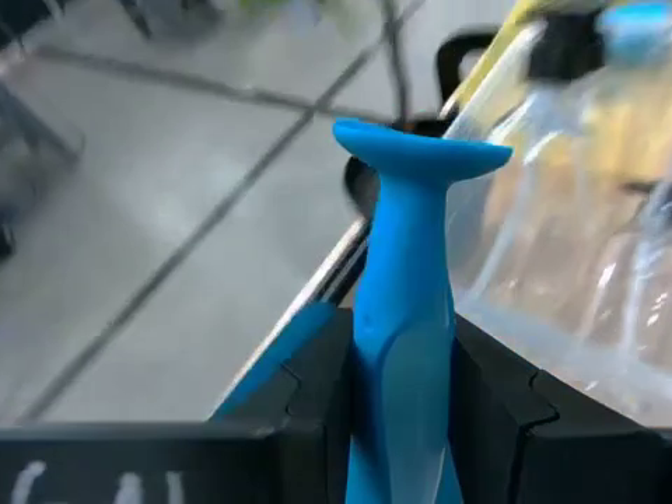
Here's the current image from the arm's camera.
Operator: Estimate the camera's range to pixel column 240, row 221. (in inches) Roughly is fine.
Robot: 80 in or so.
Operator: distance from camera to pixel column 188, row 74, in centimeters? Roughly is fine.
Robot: About 306 cm from the camera.
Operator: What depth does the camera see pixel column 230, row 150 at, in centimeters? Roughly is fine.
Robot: Approximately 240 cm.
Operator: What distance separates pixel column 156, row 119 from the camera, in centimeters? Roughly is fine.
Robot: That's 286 cm.
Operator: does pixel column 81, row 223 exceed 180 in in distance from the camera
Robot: no
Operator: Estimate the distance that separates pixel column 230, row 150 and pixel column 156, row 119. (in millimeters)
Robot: That's roughly 778 mm.
